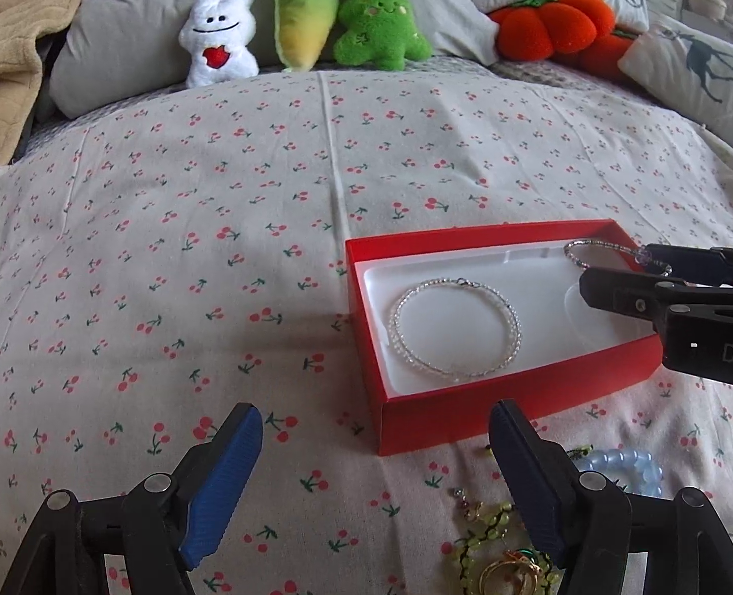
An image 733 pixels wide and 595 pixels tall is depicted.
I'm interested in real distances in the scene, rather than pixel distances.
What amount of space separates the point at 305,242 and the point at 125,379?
150 millimetres

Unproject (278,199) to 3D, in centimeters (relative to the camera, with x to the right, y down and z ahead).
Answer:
(-7.1, -7.9, 29.2)

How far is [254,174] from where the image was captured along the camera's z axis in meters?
0.324

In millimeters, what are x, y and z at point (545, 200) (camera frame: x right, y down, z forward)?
(159, -87, 302)

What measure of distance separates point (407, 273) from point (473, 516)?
126 millimetres

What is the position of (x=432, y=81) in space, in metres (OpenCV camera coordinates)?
(0.078, -0.263, 0.399)

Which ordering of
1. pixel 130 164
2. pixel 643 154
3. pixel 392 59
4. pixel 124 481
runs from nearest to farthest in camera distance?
pixel 124 481, pixel 130 164, pixel 643 154, pixel 392 59

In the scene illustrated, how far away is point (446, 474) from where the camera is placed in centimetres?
16.3

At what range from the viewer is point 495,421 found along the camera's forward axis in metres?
0.101

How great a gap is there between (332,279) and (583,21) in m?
0.794

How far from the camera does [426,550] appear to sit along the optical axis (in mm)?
136

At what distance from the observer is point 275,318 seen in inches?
8.45

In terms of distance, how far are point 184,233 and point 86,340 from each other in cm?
11.2

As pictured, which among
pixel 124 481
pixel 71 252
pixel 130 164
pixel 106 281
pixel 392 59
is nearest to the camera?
pixel 124 481

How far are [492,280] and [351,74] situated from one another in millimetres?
351

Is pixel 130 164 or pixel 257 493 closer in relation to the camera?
pixel 257 493

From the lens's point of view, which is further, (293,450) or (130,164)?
(130,164)

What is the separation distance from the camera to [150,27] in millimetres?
447

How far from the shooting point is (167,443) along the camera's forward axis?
0.159 m

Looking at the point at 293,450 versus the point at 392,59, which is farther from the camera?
the point at 392,59

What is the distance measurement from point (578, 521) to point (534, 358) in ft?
0.374

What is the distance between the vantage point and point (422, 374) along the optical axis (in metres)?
0.159

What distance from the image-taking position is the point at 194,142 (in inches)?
13.21
